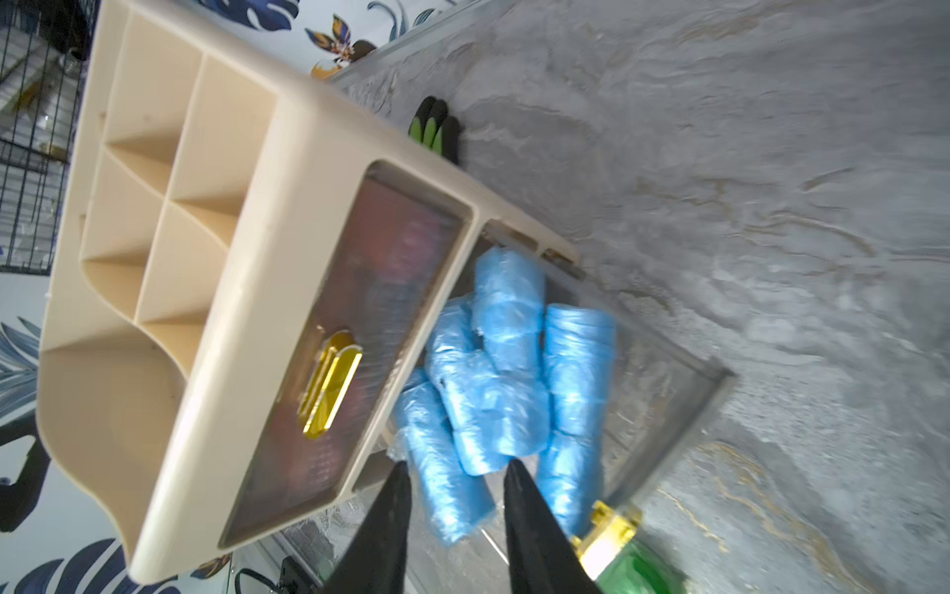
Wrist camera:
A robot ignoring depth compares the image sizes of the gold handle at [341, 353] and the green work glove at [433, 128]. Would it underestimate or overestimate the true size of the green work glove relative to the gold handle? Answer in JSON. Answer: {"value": "underestimate"}
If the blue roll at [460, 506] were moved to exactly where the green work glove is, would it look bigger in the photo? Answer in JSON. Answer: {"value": "no"}
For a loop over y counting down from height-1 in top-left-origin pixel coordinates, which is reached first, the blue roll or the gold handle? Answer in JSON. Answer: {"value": "the blue roll"}
